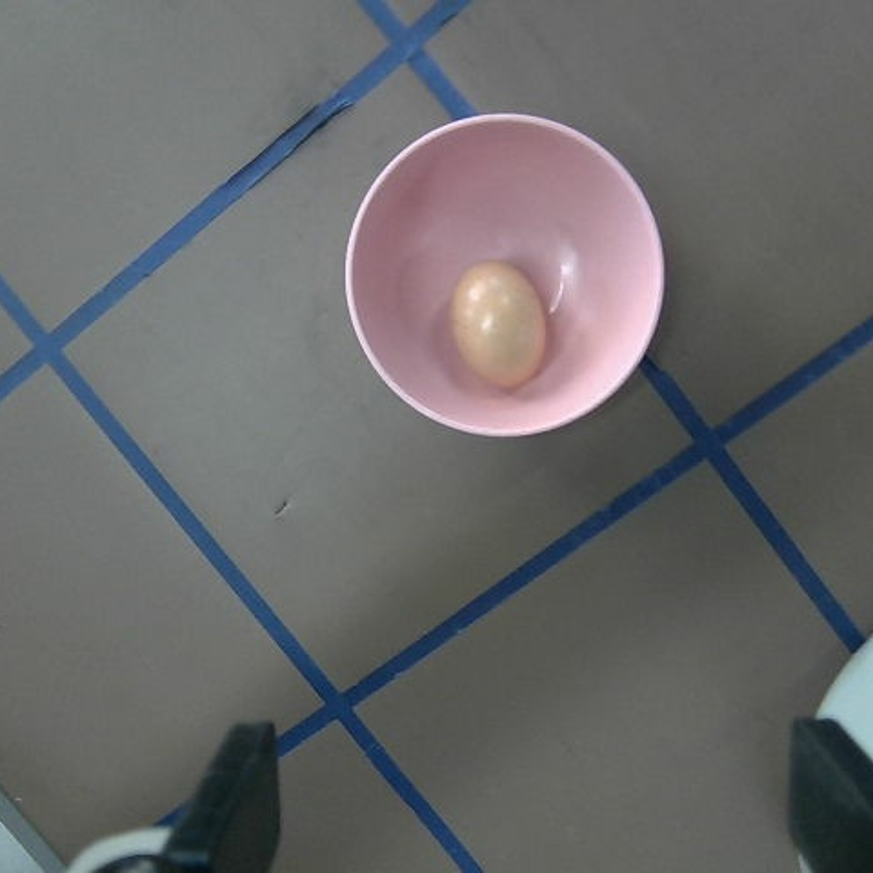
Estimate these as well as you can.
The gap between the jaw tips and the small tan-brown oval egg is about 25cm.
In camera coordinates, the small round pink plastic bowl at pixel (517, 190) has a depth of 39cm.
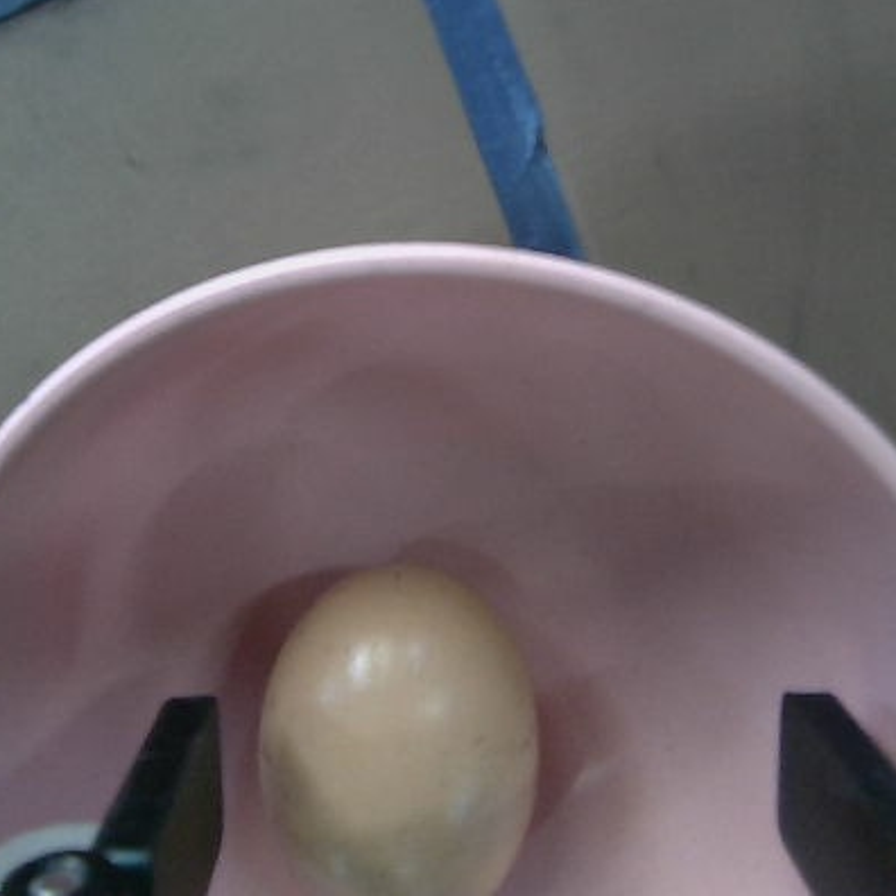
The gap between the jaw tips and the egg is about 2cm.
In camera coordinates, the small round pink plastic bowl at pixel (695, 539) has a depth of 16cm.
